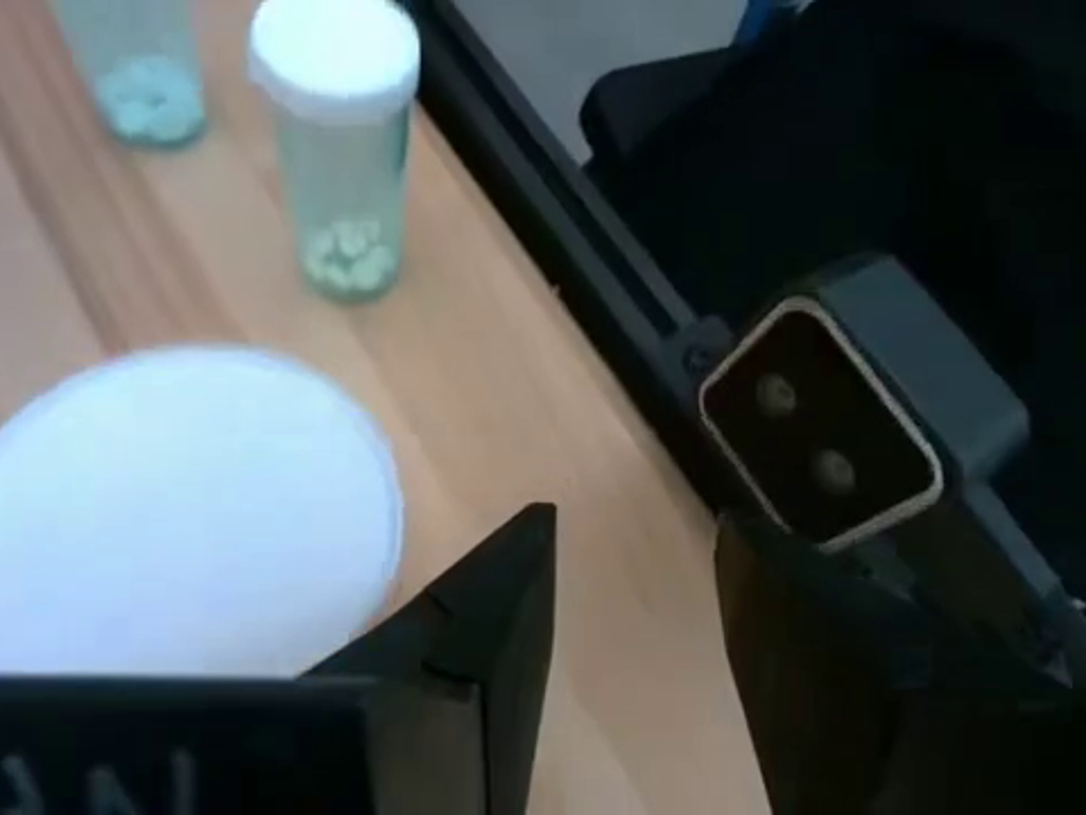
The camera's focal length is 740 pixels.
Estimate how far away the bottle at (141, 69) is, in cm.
16.4
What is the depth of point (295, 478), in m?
0.084
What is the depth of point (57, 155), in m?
0.172
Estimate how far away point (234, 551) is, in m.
0.079
